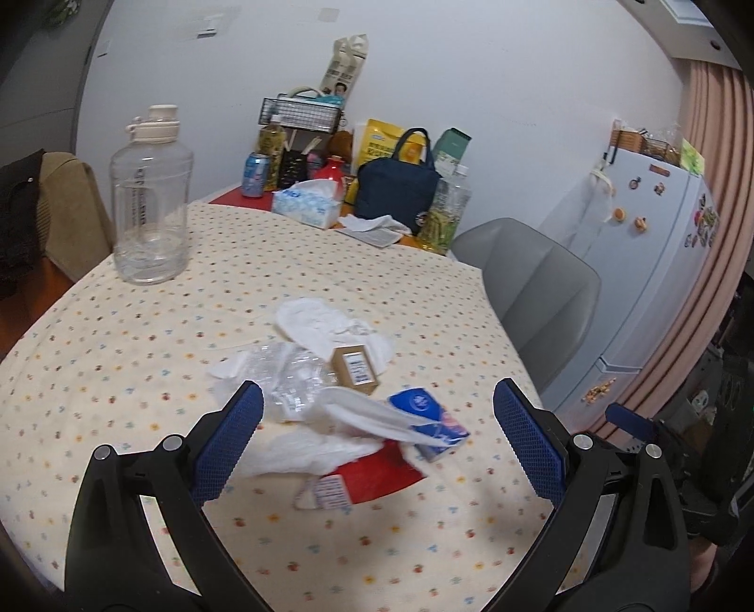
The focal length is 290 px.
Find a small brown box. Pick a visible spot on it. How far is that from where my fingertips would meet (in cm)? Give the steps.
Where the fingertips would meet: at (376, 377), depth ≈ 13.1 cm
Small brown box: at (352, 364), depth ≈ 26.7 cm
Forward = object depth − fingertip depth = 26.7 − 13.1 = 13.6 cm
Right of the fingertips ≈ -2.3 cm
Down from the fingertips ≈ 2.4 cm
Distance = √(forward² + right² + down²) = √(13.6² + (-2.3)² + 2.4²) = 14.0 cm
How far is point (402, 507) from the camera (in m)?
0.187
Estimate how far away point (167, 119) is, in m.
0.227
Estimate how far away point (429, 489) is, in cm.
20.5
